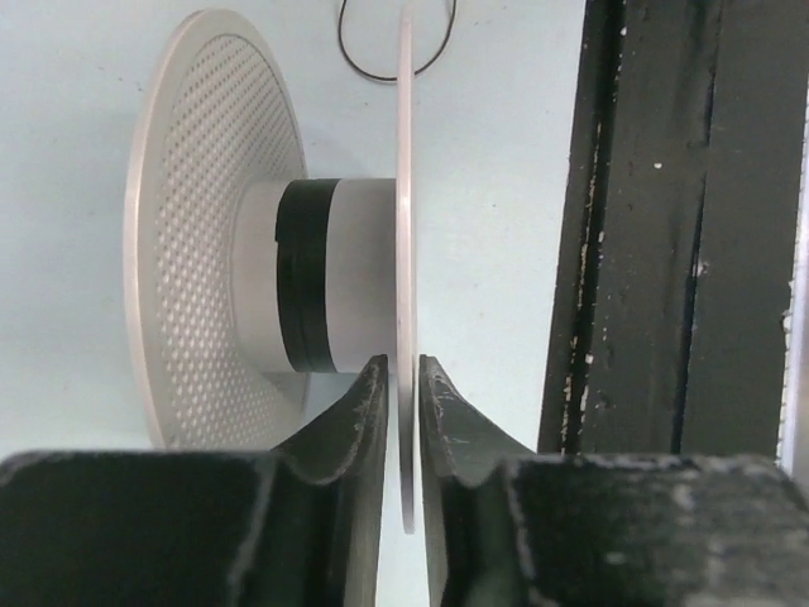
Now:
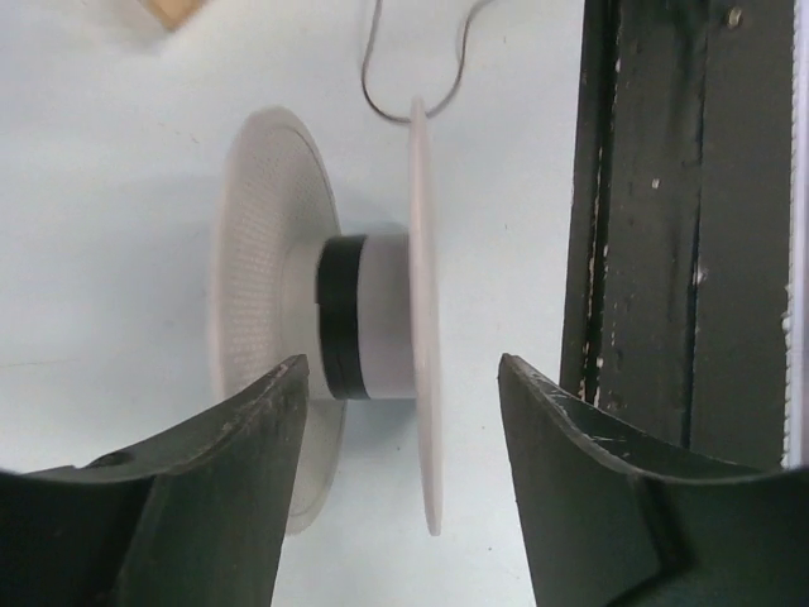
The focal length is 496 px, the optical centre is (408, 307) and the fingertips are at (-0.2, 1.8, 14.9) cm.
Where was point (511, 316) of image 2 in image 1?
[495, 304]
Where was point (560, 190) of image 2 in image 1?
[555, 167]
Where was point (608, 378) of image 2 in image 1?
[598, 376]
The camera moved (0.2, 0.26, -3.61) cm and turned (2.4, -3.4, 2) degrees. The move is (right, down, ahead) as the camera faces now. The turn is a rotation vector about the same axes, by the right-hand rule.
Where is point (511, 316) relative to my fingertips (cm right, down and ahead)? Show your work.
In image 1: (495, 304)
Lens distortion: small
Corrected for the turn = (495, 304) rotated by (-2.4, 3.4, -2) degrees = (526, 321)
Shift in x = 526 - 511 = 15 px
Pixels from centre = 526 - 408 = 118 px
Depth = (focal length × move right - pixels from centre × move ahead) / shift = (496 × 0.2 - 118 × (-3.61)) / 15 = (99.2 - (-425.98)) / 15 = 525.18 / 15 = 35.0 cm
Right of the camera = (x - centre x) × depth / focal length = (511 - 408) × 35.0 / 496 = 7.3 cm
Down from the camera = (y - centre y) × depth / focal length = (316 - 307) × 35.0 / 496 = 0.6 cm
From the fingertips = (right, down, depth) - fingertips = (7.3, 0.6, 35.0) - (-0.2, 1.8, 14.9) = (7.5, -1.2, 20.1) cm
Would closing now pinch that exact spot? no
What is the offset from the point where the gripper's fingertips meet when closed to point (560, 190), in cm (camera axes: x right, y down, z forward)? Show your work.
In image 1: (555, 167)
Lens distortion: small
Corrected for the turn = (555, 167) rotated by (-2.4, 3.4, -2) degrees = (581, 181)
Shift in x = 581 - 560 = 21 px
Pixels from centre = 581 - 408 = 173 px
Depth = (focal length × move right - pixels from centre × move ahead) / shift = (496 × 0.2 - 173 × (-3.61)) / 21 = (99.2 - (-624.53)) / 21 = 723.73 / 21 = 34.5 cm
Right of the camera = (x - centre x) × depth / focal length = (560 - 408) × 34.5 / 496 = 10.6 cm
Down from the camera = (y - centre y) × depth / focal length = (190 - 307) × 34.5 / 496 = -8.1 cm
From the fingertips = (right, down, depth) - fingertips = (10.6, -8.1, 34.5) - (-0.2, 1.8, 14.9) = (10.8, -9.9, 19.6) cm
Would closing now pinch that exact spot? no
